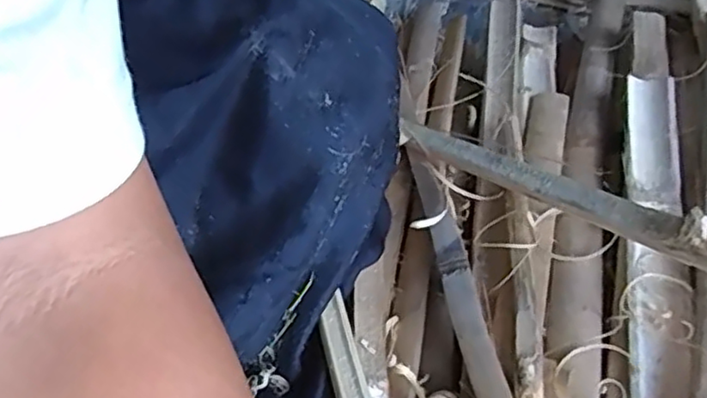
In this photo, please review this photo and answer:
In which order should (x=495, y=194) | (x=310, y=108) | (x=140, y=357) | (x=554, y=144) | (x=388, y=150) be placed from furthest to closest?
(x=554, y=144)
(x=495, y=194)
(x=388, y=150)
(x=310, y=108)
(x=140, y=357)

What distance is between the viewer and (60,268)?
0.172m

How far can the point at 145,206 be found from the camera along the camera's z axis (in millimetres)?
193

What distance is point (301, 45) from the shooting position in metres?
0.375

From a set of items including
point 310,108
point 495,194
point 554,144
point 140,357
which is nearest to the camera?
point 140,357

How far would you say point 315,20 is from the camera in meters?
0.381

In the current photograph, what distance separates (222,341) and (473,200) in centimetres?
31.8

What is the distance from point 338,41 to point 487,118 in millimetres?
212

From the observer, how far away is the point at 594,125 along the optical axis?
539mm

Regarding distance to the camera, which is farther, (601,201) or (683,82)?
(683,82)

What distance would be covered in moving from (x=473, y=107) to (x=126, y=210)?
43.3 cm

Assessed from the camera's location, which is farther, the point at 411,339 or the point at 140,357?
the point at 411,339

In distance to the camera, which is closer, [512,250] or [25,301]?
[25,301]

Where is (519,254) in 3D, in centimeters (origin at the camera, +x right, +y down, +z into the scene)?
(10.4, 3.5, 42.5)

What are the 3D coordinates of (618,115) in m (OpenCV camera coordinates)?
(0.210, -0.066, 0.543)

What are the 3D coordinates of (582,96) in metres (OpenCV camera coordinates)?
(0.192, -0.086, 0.574)

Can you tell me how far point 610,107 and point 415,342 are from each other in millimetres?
283

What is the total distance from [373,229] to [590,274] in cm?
13.8

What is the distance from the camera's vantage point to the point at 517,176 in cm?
45.2

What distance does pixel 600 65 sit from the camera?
605 mm

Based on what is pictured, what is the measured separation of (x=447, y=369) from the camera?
0.399 meters

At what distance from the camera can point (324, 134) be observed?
1.221 ft

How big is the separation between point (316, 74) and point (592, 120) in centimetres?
26.7
